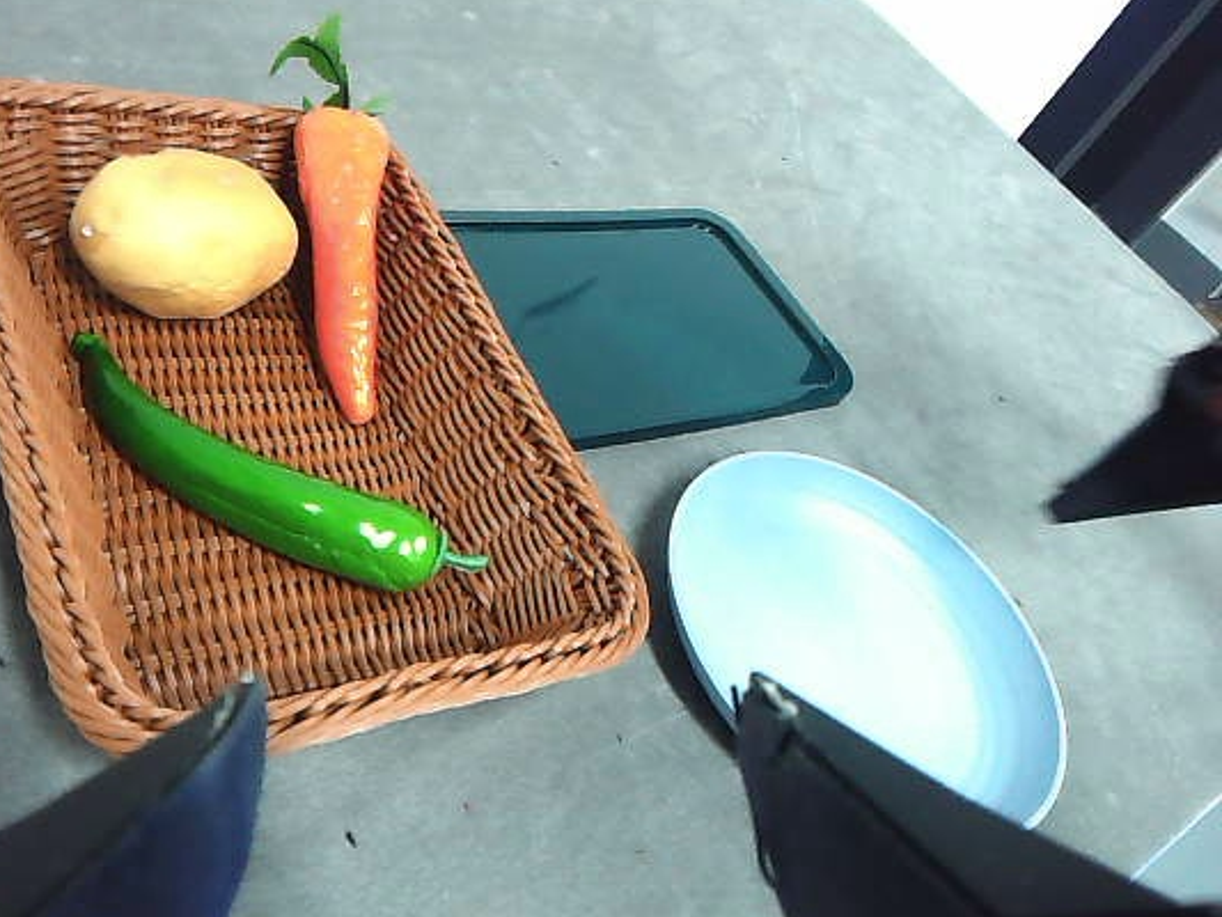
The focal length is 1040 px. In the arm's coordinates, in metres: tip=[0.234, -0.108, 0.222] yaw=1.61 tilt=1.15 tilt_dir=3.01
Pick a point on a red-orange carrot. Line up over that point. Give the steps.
Red-orange carrot: at (342, 145)
Where the gripper would land: below the image
Offset right in the image ≈ -0.029 m
Offset up in the image ≈ 0.340 m
Image right, in the arm's axes = (cos(yaw), sin(yaw)) = (cos(1.61), sin(1.61)) = (-0.039, 0.999)
Image up, in the arm's axes = (-sin(yaw), cos(yaw)) = (-0.999, -0.039)
Move = offset right * image right + offset up * image up = -0.029 * (-0.039, 0.999) + 0.340 * (-0.999, -0.039) = (-0.339, -0.042) m
Goal = tip + move = (0.234, -0.108) + (-0.339, -0.042) = (-0.105, -0.150) m
Length of the move = sqrt((-0.339)^2 + (-0.042)^2) = 0.342 m
Lined up already (within 0.02 m)? 0.342 >= 0.02, so no
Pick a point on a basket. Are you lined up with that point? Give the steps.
Basket: at (159, 608)
Where the gripper would land: below the image
Offset right in the image ≈ -0.054 m
Offset up in the image ≈ 0.140 m
Image right, in the arm's axes = (cos(yaw), sin(yaw)) = (cos(1.61), sin(1.61)) = (-0.039, 0.999)
Image up, in the arm's axes = (-sin(yaw), cos(yaw)) = (-0.999, -0.039)
Move = offset right * image right + offset up * image up = -0.054 * (-0.039, 0.999) + 0.140 * (-0.999, -0.039) = (-0.138, -0.059) m
Goal = tip + move = (0.234, -0.108) + (-0.138, -0.059) = (0.096, -0.167) m
Length of the move = sqrt((-0.138)^2 + (-0.059)^2) = 0.150 m
Lined up (within 0.02 m)? 0.150 >= 0.02, so no
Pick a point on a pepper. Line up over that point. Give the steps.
Pepper: at (367, 539)
Where the gripper would land: below the image
Offset right in the image ≈ 0.009 m
Offset up in the image ≈ 0.166 m
Image right, in the arm's axes = (cos(yaw), sin(yaw)) = (cos(1.61), sin(1.61)) = (-0.039, 0.999)
Image up, in the arm's axes = (-sin(yaw), cos(yaw)) = (-0.999, -0.039)
Move = offset right * image right + offset up * image up = 0.009 * (-0.039, 0.999) + 0.166 * (-0.999, -0.039) = (-0.166, 0.003) m
Goal = tip + move = (0.234, -0.108) + (-0.166, 0.003) = (0.068, -0.105) m
Length of the move = sqrt((-0.166)^2 + 0.003^2) = 0.166 m
Lined up already (within 0.02 m)? 0.166 >= 0.02, so no
